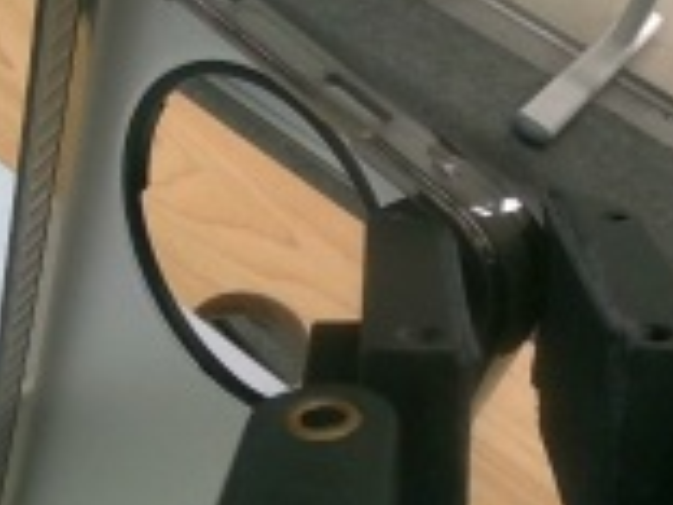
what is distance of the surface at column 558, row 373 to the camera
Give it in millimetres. 92
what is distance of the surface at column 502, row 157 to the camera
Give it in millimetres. 1421
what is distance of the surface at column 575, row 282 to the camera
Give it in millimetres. 86
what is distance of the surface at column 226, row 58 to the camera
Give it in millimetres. 114
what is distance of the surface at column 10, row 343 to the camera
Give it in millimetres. 177
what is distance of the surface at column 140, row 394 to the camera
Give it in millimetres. 168
